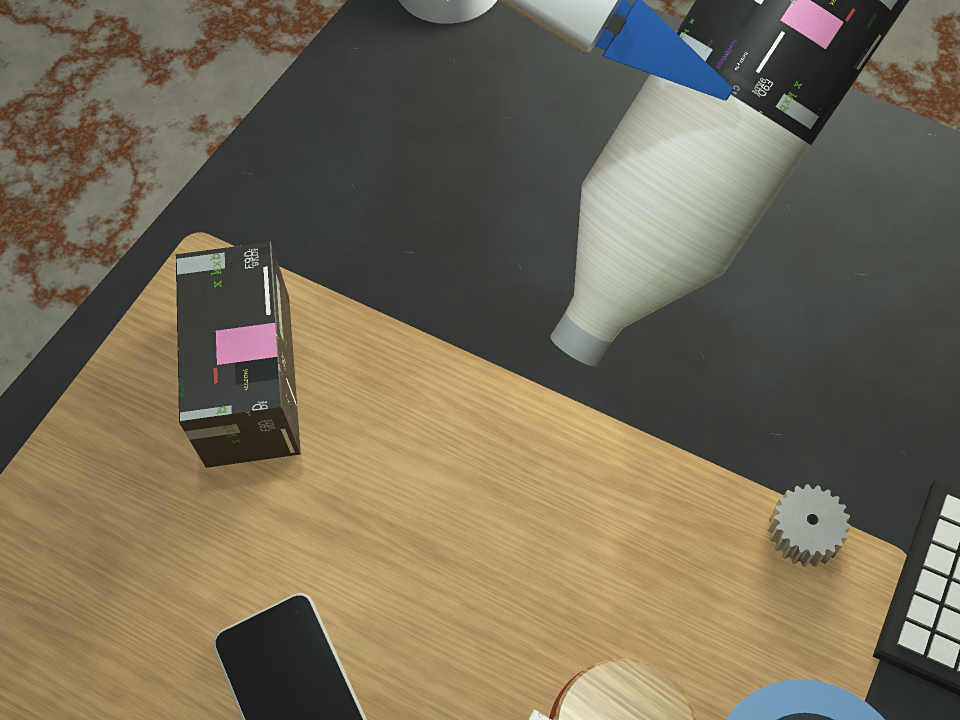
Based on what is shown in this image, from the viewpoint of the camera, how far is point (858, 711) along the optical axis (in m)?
0.68

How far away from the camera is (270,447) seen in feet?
2.63

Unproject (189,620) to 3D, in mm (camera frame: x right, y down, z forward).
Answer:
(-191, 171, 765)

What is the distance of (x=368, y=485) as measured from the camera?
807 millimetres

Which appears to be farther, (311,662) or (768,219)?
(768,219)

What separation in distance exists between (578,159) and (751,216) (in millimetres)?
374

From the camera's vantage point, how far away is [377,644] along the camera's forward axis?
0.75 metres

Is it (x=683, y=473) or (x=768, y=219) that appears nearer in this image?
(x=683, y=473)

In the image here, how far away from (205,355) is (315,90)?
1.010 ft

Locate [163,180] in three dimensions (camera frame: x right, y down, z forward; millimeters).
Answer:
(-543, -308, 1994)

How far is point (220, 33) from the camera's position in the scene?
7.062ft

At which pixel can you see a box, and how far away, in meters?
(235, 355), 0.772 meters

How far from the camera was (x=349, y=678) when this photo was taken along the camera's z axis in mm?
744

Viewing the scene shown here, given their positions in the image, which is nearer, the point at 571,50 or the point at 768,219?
the point at 768,219

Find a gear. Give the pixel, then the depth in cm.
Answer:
(809,525), 75.9 cm

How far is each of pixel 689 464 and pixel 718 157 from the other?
306 mm

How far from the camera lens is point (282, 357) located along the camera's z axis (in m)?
0.79

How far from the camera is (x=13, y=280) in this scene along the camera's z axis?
190.5 centimetres

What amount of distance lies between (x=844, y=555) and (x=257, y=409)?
1.311 ft
